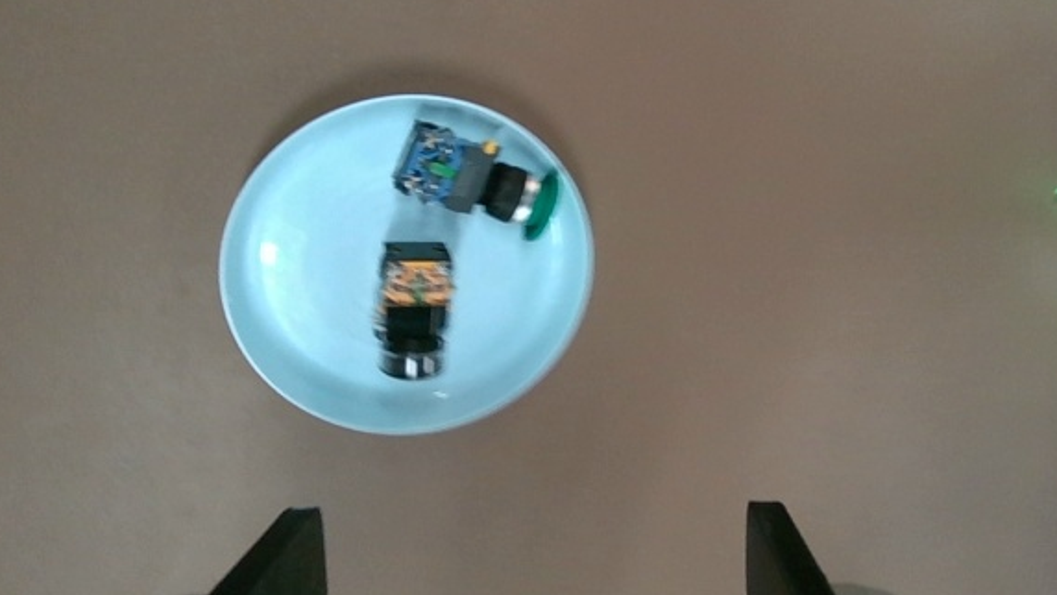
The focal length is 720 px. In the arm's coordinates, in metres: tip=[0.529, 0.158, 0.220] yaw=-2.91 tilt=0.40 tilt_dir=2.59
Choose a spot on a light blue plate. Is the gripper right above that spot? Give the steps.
Light blue plate: at (313, 217)
Going straight down, the gripper lands at: (434, 216)
Error right in the image: about -0.059 m
Error up in the image: about 0.007 m
Image right, in the arm's axes = (cos(yaw), sin(yaw)) = (cos(-2.91), sin(-2.91)) = (-0.973, -0.230)
Image up, in the arm's axes = (-sin(yaw), cos(yaw)) = (0.230, -0.973)
Move = error right * image right + error up * image up = -0.059 * (-0.973, -0.230) + 0.007 * (0.230, -0.973) = (0.059, 0.007) m
Goal = tip + move = (0.529, 0.158) + (0.059, 0.007) = (0.588, 0.165) m
Length of the move = sqrt(0.059^2 + 0.007^2) = 0.059 m
Lined up (within 0.02 m)? 0.059 >= 0.02, so no
